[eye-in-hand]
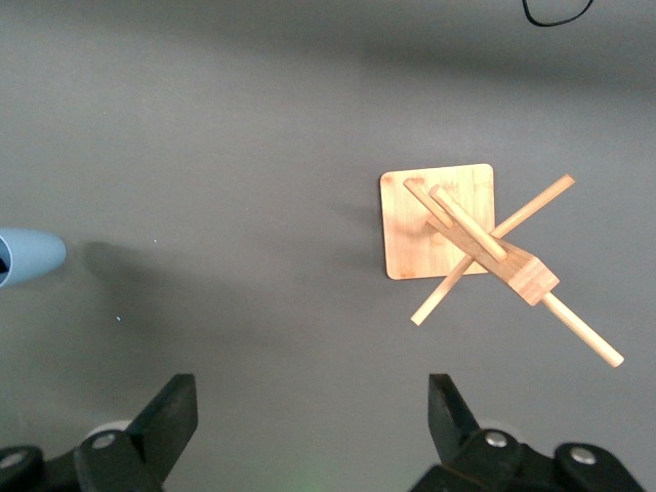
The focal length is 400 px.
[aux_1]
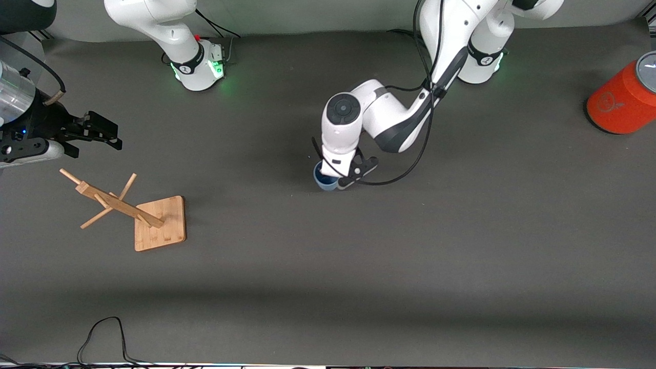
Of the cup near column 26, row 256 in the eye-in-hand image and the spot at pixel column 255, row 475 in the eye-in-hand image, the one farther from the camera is the spot at pixel column 255, row 475 in the eye-in-hand image.
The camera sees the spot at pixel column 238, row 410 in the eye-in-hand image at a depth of 0.659 m.
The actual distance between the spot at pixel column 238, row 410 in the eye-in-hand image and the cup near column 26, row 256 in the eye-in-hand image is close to 0.392 m.
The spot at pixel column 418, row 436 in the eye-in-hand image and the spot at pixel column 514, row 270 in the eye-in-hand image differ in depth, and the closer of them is the spot at pixel column 514, row 270 in the eye-in-hand image.
